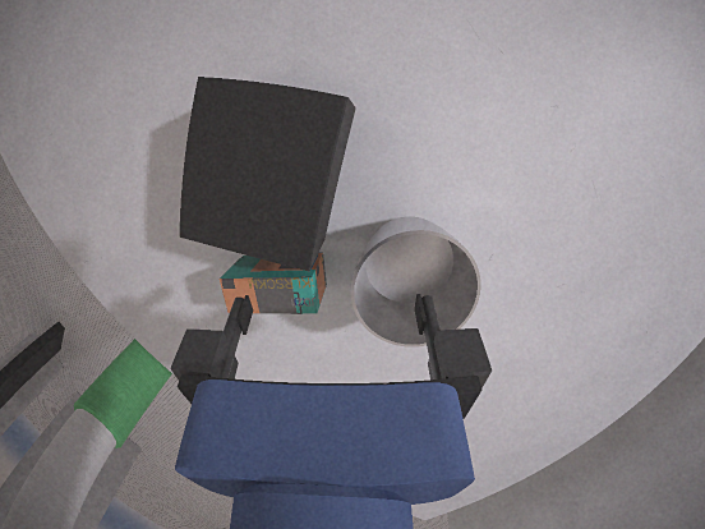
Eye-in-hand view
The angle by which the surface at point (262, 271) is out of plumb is 1 degree.
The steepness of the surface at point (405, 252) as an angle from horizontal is 0 degrees.
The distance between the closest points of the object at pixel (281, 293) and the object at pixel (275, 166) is 0.8 centimetres.
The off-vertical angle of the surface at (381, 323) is 5 degrees.
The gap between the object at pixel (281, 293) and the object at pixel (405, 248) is 2.0 centimetres.
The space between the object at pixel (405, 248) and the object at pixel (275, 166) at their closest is 2.0 centimetres.
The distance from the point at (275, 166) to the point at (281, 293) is 6.7 centimetres.
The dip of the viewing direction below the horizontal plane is 67 degrees.
